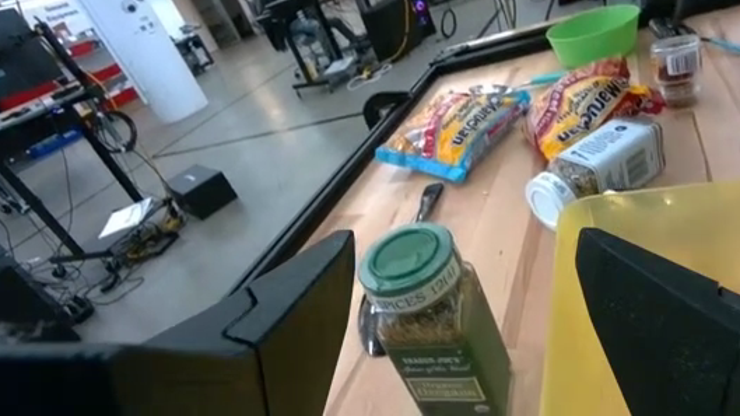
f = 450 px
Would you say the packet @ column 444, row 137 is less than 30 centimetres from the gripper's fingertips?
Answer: Nope
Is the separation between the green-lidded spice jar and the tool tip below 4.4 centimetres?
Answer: Nope
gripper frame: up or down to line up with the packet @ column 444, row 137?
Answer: Down
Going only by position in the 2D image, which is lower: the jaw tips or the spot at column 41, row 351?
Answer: The spot at column 41, row 351
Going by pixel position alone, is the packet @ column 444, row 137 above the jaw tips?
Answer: Yep
